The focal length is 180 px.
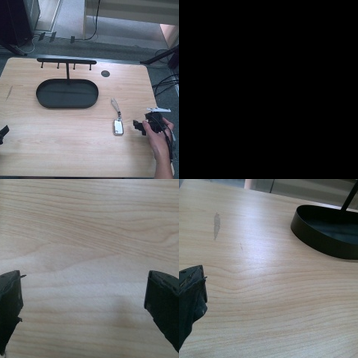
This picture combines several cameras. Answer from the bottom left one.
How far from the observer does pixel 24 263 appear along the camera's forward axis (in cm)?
13.2

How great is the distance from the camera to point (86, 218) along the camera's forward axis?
148mm

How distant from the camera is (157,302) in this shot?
9.1cm

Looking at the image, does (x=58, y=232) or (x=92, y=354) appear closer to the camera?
(x=92, y=354)

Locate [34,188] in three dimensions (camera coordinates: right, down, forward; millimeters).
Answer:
(-49, -71, 154)

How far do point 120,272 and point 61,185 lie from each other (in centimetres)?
9.2

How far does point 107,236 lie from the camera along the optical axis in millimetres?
144

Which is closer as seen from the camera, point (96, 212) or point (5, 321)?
point (5, 321)

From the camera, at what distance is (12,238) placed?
0.452ft

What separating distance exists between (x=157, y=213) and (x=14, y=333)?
145mm

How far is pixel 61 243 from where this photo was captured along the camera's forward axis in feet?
0.458

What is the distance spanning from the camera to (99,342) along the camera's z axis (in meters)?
0.120

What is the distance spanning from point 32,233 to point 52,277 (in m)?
0.041

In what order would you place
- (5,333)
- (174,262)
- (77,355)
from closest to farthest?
(5,333) < (77,355) < (174,262)

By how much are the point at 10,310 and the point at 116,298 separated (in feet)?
0.249

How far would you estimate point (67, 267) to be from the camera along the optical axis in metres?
0.134

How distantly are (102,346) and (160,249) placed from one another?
3.33 inches

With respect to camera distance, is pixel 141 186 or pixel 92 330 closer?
pixel 92 330

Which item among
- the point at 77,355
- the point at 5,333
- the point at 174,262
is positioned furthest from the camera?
the point at 174,262

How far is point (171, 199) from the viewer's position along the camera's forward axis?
15.9 centimetres

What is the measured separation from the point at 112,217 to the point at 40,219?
59mm

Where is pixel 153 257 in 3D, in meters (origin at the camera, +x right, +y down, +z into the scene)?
(0.048, -0.008, 0.142)

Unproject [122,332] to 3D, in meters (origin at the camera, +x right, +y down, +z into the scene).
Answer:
(0.022, 0.043, 0.123)
